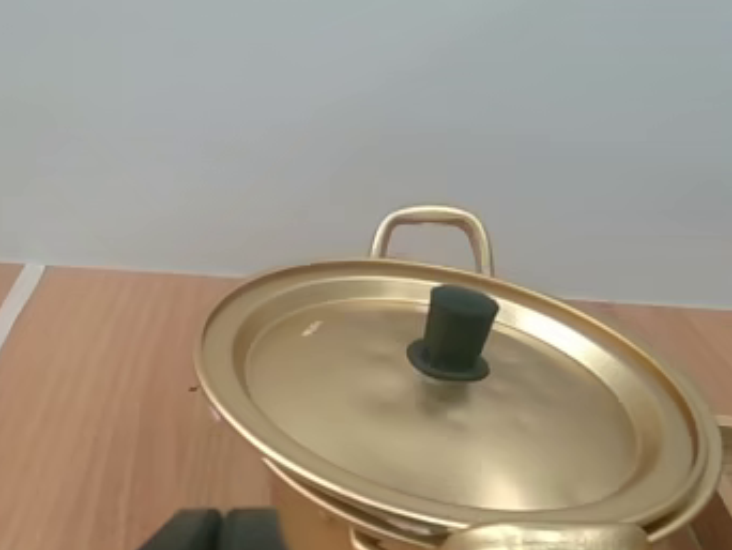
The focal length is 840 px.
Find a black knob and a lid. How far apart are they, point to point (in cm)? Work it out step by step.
Black knob: at (461, 319), depth ≈ 27.2 cm
Lid: at (431, 394), depth ≈ 27.1 cm
Difference across the image ≈ 2.6 cm
Depth difference = 27.2 - 27.1 = 0.1 cm
Distance = √(difference across the image² + depth difference²) = √(2.6² + 0.1²) = 2.6 cm
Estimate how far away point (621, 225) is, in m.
0.48
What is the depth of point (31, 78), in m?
0.43
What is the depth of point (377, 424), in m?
0.26
